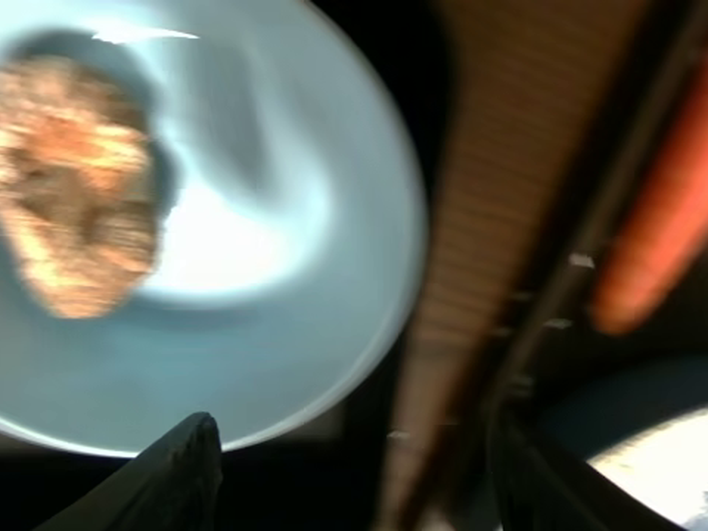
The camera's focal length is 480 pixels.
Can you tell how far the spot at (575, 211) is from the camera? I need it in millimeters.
170
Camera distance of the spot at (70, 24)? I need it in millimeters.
112
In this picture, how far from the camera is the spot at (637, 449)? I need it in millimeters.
231
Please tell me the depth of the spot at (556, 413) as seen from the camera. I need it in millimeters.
200
